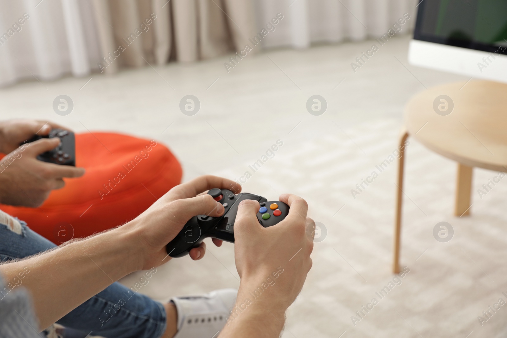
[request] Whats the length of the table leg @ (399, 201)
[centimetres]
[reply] Roughly 41.0 centimetres.
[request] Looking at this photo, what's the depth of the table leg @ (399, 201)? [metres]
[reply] Around 1.957 metres.
